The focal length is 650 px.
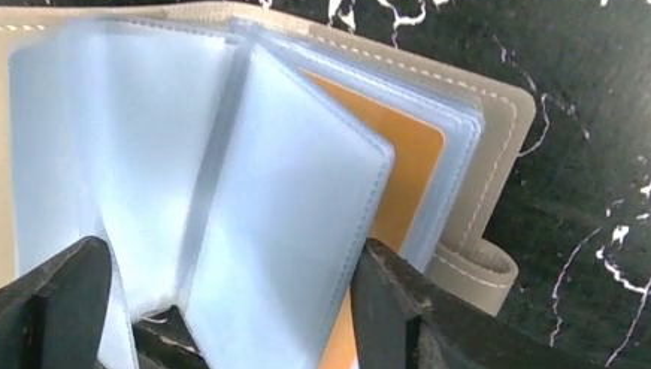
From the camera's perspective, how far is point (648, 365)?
0.18 m

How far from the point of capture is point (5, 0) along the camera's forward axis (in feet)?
0.63

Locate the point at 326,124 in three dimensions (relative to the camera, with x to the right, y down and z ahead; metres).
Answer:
(0.000, -0.014, 0.151)

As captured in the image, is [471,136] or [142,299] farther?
[142,299]

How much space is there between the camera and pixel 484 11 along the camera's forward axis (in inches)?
6.01

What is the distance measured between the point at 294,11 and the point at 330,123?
0.117ft

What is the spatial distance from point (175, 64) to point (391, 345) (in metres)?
0.09

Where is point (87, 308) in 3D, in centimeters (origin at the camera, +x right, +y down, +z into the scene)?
(-4.8, 2.5, 12.7)

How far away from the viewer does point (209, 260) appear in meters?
0.19

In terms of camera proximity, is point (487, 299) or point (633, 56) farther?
point (487, 299)

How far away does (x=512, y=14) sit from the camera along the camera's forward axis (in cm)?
15.1

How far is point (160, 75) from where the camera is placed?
0.515 feet

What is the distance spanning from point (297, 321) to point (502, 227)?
0.193 feet

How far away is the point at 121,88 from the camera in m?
0.15

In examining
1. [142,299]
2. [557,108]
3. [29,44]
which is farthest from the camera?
[142,299]

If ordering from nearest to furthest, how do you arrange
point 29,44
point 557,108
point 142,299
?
point 29,44 → point 557,108 → point 142,299

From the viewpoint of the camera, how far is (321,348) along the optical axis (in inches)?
6.64

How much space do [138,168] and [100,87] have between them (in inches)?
1.05

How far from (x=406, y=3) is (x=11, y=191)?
0.352ft

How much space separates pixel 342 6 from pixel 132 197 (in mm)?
75

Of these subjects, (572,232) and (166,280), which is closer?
(572,232)

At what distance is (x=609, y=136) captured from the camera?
15.7cm

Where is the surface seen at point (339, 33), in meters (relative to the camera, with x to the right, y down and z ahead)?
(0.003, -0.038, 0.164)
